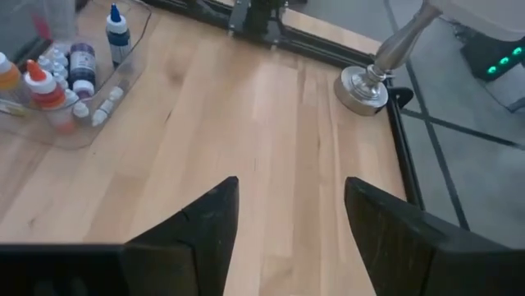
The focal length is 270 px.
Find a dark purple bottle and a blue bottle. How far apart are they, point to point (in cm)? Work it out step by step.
Dark purple bottle: at (82, 67), depth ≈ 41.8 cm
Blue bottle: at (117, 33), depth ≈ 41.6 cm
Difference across the image ≈ 7.8 cm
Depth difference = 41.8 - 41.6 = 0.2 cm
Distance = √(difference across the image² + depth difference²) = √(7.8² + 0.2²) = 7.8 cm
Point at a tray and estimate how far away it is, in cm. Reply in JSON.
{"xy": [98, 115], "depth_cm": 40.5}
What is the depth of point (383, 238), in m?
0.076
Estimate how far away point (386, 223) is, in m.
0.074
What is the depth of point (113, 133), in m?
0.417
